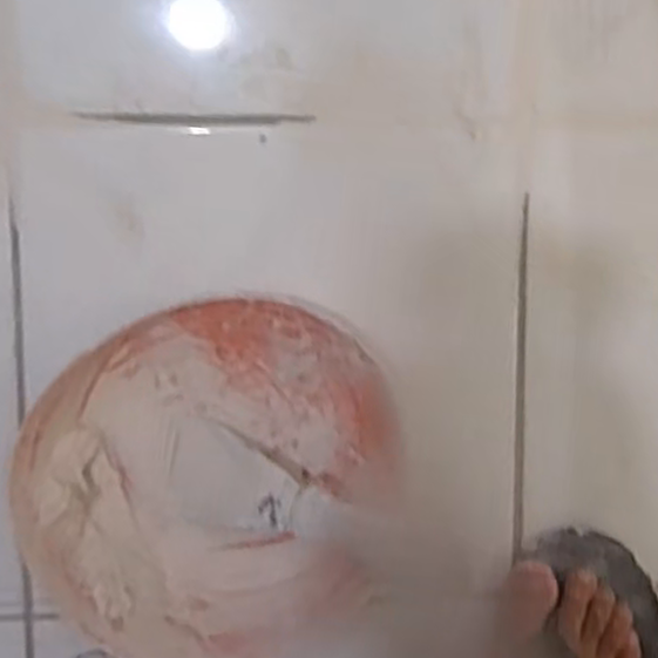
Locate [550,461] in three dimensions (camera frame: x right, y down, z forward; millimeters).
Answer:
(141, 83, 547)

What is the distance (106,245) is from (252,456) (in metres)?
0.15

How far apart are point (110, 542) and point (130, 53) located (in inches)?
11.21

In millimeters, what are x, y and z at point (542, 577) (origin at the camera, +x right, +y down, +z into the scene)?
(132, 151, 539)

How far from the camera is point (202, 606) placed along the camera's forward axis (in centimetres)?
54.0

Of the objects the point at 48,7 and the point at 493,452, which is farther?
the point at 493,452

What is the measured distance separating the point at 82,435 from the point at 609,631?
0.34 meters

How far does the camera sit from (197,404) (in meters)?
0.53

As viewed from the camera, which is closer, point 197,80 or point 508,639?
point 197,80

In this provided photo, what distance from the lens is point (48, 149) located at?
493 millimetres

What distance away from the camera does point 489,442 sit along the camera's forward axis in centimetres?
54.1

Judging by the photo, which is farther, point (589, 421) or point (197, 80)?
point (589, 421)

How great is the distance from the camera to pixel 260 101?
49.2 cm

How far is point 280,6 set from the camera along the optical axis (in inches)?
18.89

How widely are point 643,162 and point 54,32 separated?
355mm

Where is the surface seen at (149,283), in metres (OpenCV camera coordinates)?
(-0.105, -0.028, 0.513)

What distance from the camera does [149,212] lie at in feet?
1.66

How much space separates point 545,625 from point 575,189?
0.881 feet

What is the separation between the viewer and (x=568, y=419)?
544mm

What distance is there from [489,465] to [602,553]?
0.09 metres

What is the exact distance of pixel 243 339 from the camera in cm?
51.9
